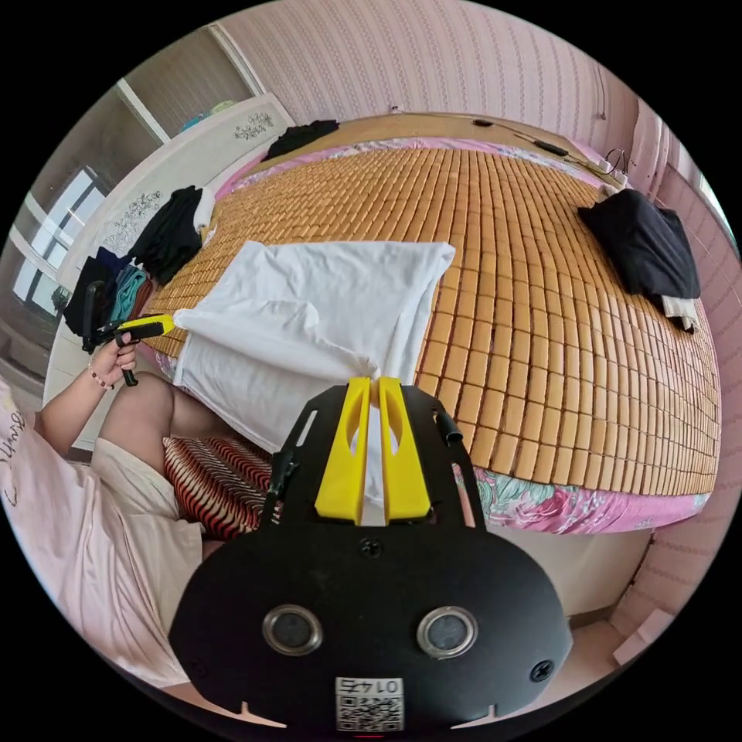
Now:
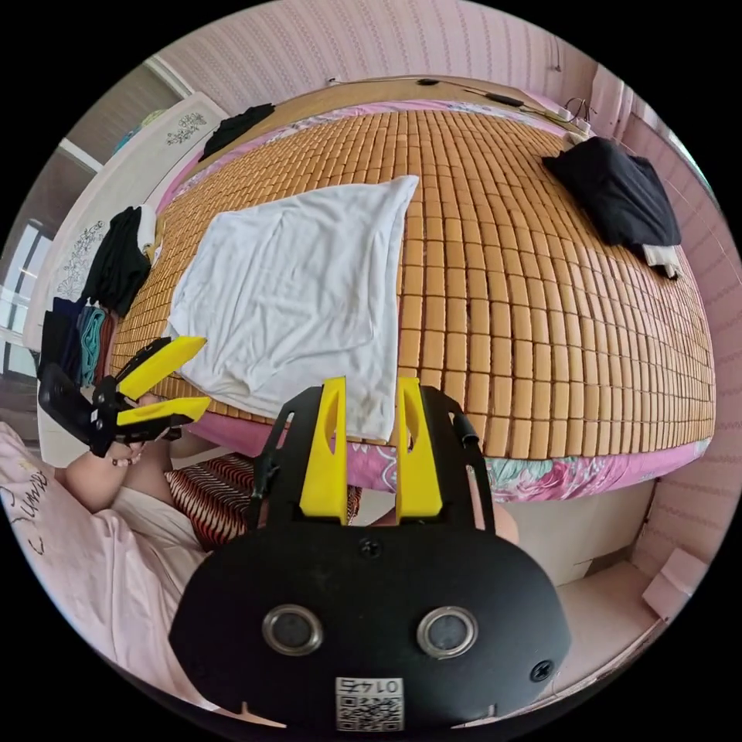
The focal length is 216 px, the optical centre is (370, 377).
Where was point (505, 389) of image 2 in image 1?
[517, 410]
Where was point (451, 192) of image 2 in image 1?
[491, 230]
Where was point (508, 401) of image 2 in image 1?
[518, 421]
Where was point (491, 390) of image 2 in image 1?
[504, 408]
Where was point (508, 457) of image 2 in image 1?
[512, 475]
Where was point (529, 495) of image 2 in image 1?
[527, 522]
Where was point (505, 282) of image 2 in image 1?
[529, 314]
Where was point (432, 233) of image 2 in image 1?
[469, 263]
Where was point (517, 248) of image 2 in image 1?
[543, 286]
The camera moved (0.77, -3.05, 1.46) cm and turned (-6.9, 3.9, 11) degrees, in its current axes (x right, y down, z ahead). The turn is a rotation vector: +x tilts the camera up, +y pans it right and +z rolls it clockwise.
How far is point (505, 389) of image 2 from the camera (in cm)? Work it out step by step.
Same point in image 1: (517, 410)
Lens distortion: too large to triangulate
Depth by eye ≈ 18.8 cm
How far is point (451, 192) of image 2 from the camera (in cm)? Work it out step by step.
Same point in image 1: (491, 230)
Lens distortion: too large to triangulate
Depth by eye ≈ 23.2 cm
